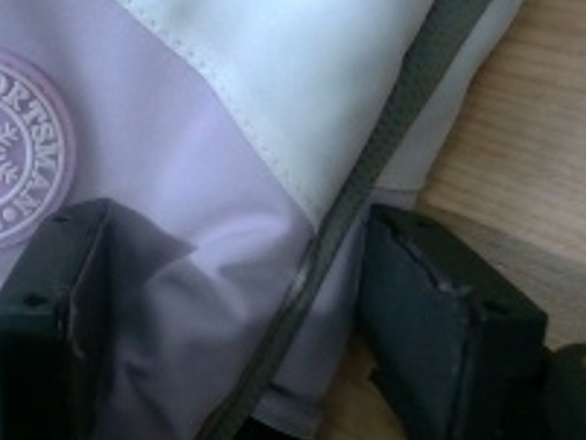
**distance camera the spot at pixel (479, 170)
Give it in centimeters.**
11.9 cm

**Report the depth value at the spot at pixel (444, 88). Give it in centimeters.**
10.2 cm

**the depth at the spot at pixel (456, 83)? Give it in centimeters.**
10.3 cm

**Check whether the distance from the camera to the spot at pixel (21, 18) exceeds 5.9 cm. (Y/N)**
Y

